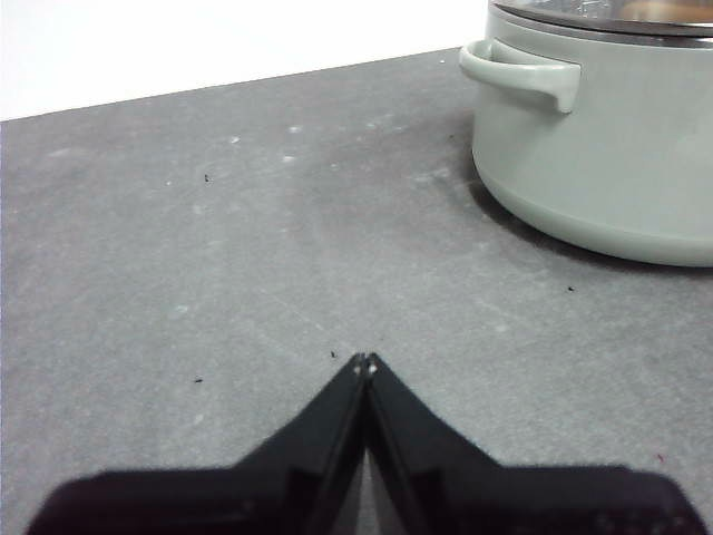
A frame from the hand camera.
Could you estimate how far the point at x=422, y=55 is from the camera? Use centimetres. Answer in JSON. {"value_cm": 73.3}
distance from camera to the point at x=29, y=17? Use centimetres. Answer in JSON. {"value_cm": 59.2}
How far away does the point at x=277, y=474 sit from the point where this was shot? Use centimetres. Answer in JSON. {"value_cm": 5.7}
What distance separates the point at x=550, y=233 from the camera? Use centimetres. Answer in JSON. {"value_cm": 32.9}
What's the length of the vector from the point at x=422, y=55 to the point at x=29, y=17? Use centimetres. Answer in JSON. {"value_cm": 49.8}
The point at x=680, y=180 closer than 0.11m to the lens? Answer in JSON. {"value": false}
